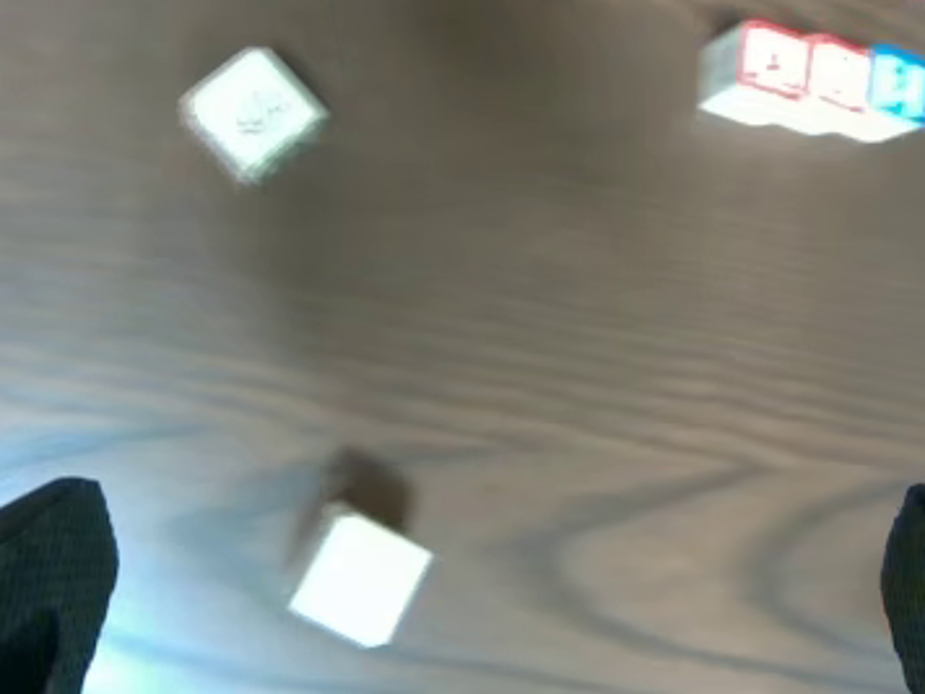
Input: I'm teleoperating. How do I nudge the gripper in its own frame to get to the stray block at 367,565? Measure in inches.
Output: 1.5 inches left, 5.3 inches down and 4.5 inches forward, relative to the hand.
